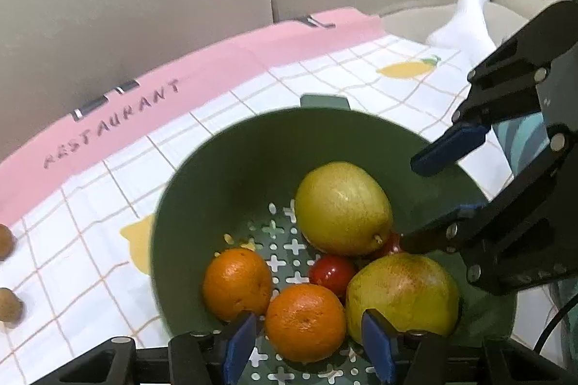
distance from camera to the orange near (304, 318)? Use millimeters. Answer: 194
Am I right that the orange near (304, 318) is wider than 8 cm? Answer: No.
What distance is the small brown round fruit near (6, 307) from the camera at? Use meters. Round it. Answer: 0.19
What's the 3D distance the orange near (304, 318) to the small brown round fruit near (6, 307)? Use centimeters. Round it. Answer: 22
